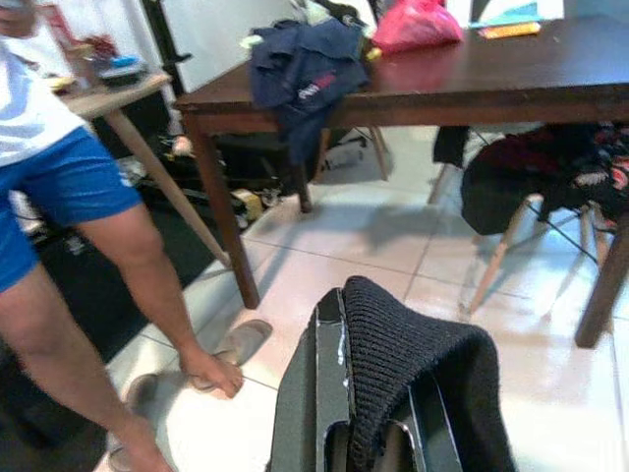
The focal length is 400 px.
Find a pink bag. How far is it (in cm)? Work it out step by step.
Location: (413, 25)
Edges: (376, 30), (453, 16)
Size in the image = √((453 - 376)² + (30 - 16)²) = 78 px
Real size ≈ 18.4 cm
Distance from the camera = focal length · real size / size in the image = 400 · 18.4 / 78 = 94.4 cm
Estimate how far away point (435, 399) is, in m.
0.071
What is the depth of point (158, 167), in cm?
110.2
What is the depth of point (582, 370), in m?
0.960
